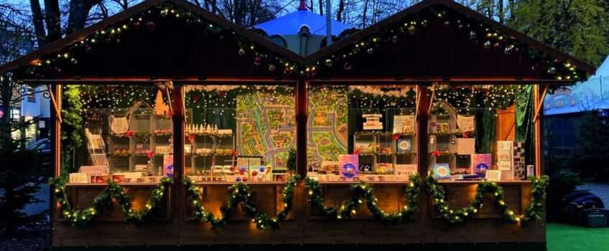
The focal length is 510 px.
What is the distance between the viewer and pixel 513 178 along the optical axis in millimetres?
8070

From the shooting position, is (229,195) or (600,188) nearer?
(229,195)

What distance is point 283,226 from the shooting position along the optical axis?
770cm

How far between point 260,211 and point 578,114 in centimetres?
1816

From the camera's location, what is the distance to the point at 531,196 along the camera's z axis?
7738 millimetres

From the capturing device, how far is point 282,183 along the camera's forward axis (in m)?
7.67

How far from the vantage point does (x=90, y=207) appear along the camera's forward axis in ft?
24.7

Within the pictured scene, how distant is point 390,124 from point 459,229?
83.8 inches

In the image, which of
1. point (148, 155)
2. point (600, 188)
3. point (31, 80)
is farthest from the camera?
point (600, 188)

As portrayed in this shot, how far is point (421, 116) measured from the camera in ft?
26.1

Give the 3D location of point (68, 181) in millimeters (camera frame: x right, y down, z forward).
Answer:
(-3541, 835, 7715)

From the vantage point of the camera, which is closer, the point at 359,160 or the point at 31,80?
the point at 31,80

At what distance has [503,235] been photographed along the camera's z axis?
7773 millimetres

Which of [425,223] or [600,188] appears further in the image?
[600,188]

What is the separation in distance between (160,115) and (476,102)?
5.37 meters

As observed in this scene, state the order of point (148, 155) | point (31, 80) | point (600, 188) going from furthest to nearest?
point (600, 188) > point (148, 155) > point (31, 80)

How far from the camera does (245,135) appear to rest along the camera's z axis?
30.0 ft

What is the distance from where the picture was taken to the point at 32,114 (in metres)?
33.8

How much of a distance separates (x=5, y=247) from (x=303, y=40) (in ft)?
22.9

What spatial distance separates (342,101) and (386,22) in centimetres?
212

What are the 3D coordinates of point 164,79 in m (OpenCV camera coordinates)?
(-2.03, -0.66, 7.43)

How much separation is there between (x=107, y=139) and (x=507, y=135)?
667 centimetres

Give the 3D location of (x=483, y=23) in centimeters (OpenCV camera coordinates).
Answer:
(256, -146, 734)
